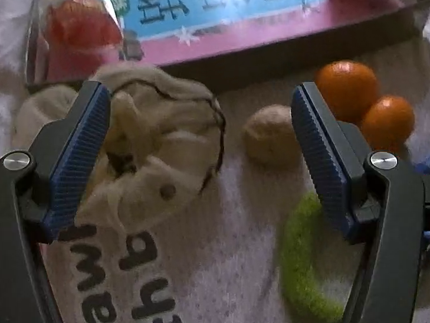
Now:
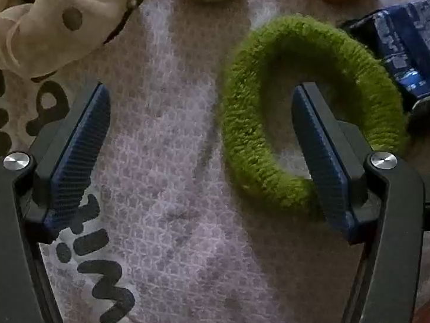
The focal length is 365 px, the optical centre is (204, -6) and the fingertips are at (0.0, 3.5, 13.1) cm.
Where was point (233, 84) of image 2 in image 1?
[291, 237]
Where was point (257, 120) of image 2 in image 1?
[309, 264]
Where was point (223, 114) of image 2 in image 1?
[282, 258]
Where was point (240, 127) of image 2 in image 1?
[297, 269]
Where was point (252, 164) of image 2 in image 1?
[305, 296]
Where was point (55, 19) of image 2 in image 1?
[153, 192]
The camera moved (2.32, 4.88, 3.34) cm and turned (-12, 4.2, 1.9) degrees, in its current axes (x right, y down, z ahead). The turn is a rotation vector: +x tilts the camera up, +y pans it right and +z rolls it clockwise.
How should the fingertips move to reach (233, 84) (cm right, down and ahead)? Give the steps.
Same point in image 1: (291, 237)
Lens distortion: too large to triangulate
Depth by eye ≈ 13.2 cm
Right of the camera = (x - centre x) * depth / focal length = (233 - 204) * 13.2 / 365 = 1.0 cm
Down from the camera = (y - centre y) * depth / focal length = (84 - (-6)) * 13.2 / 365 = 3.3 cm
Offset = (right, down, depth) - fingertips = (1.0, 3.3, 13.2) - (0.0, 3.5, 13.1) = (1.0, -0.2, 0.1) cm
Between the fingers? yes
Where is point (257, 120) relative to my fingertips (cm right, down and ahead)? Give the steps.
Same point in image 1: (309, 264)
Lens distortion: too large to triangulate
Depth by eye ≈ 12.4 cm
Right of the camera ≈ 1.9 cm
Down from the camera ≈ 4.5 cm
Offset = (right, down, depth) - fingertips = (1.9, 4.5, 12.4) - (0.0, 3.5, 13.1) = (1.9, 1.0, -0.7) cm
Between the fingers? yes
